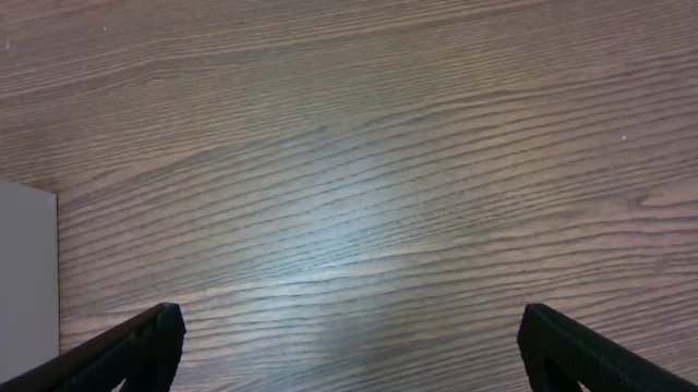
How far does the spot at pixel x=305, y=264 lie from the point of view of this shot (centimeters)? Around 28.6 cm.
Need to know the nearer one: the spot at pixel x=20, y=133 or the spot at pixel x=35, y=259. I'd say the spot at pixel x=35, y=259.
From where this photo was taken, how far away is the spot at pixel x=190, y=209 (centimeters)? 30.0 cm from the camera.
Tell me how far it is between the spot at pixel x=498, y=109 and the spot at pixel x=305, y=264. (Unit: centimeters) Looks like 21.6 cm.
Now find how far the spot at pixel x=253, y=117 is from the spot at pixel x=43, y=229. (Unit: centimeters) Around 19.2 cm, point to point.
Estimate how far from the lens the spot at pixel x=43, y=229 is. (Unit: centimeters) Its depth is about 28.2 cm.
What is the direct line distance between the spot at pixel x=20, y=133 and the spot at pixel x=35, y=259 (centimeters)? Just about 13.3 cm.
